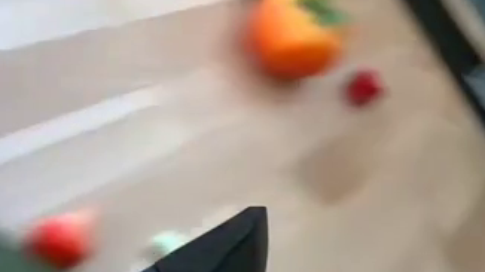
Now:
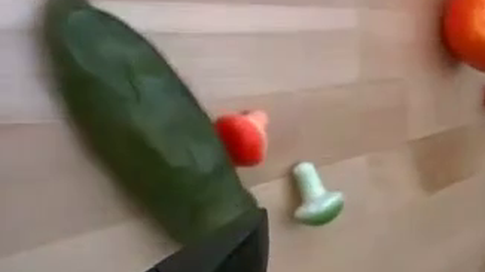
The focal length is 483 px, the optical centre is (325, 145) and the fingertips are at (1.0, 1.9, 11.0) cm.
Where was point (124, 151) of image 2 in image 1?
out of view
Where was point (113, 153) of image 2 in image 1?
out of view
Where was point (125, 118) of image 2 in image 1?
out of view
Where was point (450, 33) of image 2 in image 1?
[266, 61]
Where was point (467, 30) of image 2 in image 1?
[273, 50]
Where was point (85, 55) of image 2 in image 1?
out of view
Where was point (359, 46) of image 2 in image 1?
[176, 112]
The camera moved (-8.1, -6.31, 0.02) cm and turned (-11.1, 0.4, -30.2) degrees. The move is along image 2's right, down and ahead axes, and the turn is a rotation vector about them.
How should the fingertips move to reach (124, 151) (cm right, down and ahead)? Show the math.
Same point in image 1: out of view, so can't triangulate
Depth by eye ≈ 17.8 cm
Right of the camera = (x - centre x) * depth / focal length = (124 - 325) * 17.8 / 483 = -7.4 cm
Down from the camera = (y - centre y) * depth / focal length = (151 - 145) * 17.8 / 483 = 0.2 cm
From the fingertips = (right, down, depth) - fingertips = (-7.4, 0.2, 17.8) - (1.0, 1.9, 11.0) = (-8.4, -1.7, 6.8) cm
Would the fingertips close on that exact spot? no
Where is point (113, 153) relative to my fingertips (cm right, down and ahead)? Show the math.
Same point in image 1: out of view, so can't triangulate
Depth by eye ≈ 17.9 cm
Right of the camera = (x - centre x) * depth / focal length = (113 - 325) * 17.9 / 483 = -7.9 cm
Down from the camera = (y - centre y) * depth / focal length = (153 - 145) * 17.9 / 483 = 0.3 cm
From the fingertips = (right, down, depth) - fingertips = (-7.9, 0.3, 17.9) - (1.0, 1.9, 11.0) = (-8.9, -1.6, 6.9) cm
Would the fingertips close on that exact spot? no
